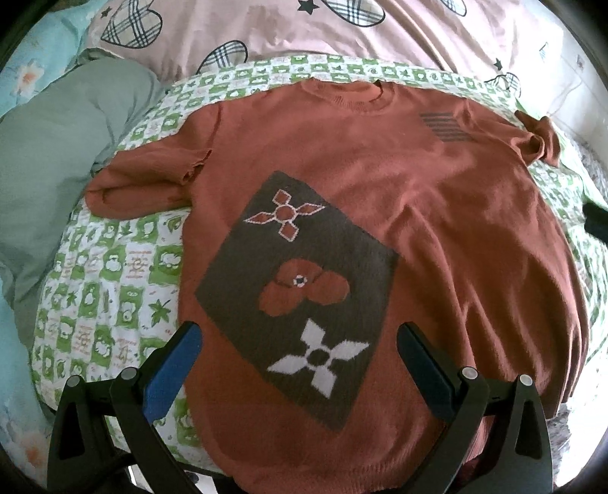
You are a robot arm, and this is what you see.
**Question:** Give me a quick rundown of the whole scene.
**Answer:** A rust-coloured garment with a dark diamond panel is spread out on a green-and-white patterned sheet. Pink printed fabric lies behind it, and there is grey-green and light blue fabric along the left. Two black gripper fingers with blue pads reach in from the bottom.

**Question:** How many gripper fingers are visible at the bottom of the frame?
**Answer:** Two

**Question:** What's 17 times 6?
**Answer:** 102

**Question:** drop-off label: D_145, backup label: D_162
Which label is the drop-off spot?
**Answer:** The drop-off label is D_145.

**Question:** Checking: how far is point 131,295 from my camera right now? Reply in plain English.
**Answer:** 7.8 in or so.

**Question:** Estimate how far the green-and-white checked sheet at 113,288 lies from point 323,229 in the physical scene. Reply in plain English.
**Answer:** roughly 9.9 in

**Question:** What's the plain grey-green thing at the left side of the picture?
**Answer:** It's a piece of soft, wrinkled grey-green fabric, possibly a pillow or bedding.

